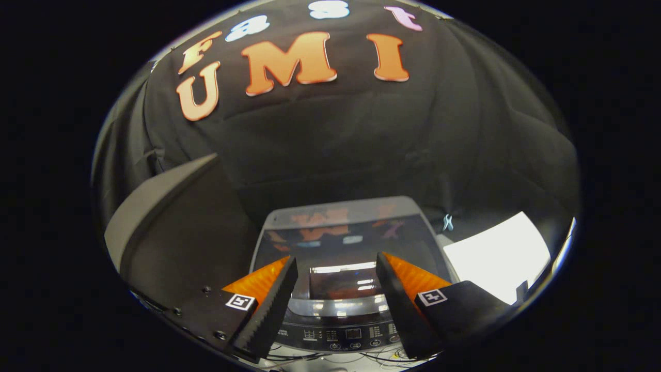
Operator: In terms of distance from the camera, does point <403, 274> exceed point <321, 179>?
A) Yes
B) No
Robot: B)
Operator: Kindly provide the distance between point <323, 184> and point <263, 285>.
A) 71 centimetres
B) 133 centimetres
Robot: A)
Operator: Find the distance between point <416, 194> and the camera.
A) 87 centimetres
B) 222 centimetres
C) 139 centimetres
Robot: A)
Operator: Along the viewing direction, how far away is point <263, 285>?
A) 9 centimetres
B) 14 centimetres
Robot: A)
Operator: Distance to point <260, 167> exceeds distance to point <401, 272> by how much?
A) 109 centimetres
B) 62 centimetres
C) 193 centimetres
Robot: B)
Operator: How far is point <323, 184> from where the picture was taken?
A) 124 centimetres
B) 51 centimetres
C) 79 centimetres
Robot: C)
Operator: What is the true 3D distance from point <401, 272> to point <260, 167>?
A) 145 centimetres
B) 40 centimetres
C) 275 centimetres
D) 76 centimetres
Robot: D)
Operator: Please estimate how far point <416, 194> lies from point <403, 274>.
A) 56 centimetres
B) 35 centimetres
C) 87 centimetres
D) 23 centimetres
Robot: C)
